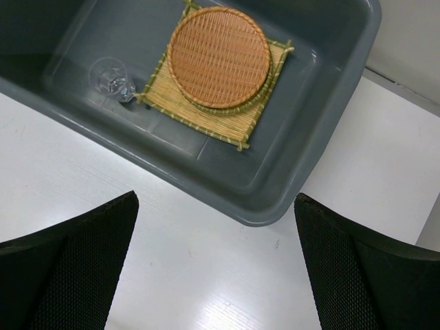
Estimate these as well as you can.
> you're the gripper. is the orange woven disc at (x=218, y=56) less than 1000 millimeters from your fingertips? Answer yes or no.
yes
